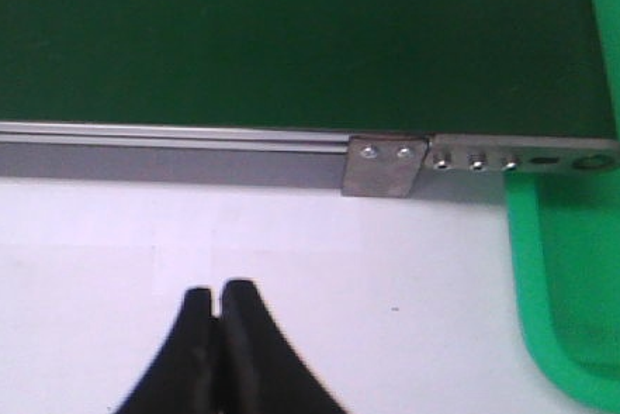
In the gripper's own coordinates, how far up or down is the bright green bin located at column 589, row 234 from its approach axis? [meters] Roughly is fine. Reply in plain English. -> It's 0.09 metres down in the gripper's frame.
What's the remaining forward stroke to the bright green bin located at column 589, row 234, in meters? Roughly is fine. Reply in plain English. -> About 0.21 metres.
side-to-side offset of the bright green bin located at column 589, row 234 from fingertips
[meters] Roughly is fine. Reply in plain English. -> Probably 0.18 metres to the right.
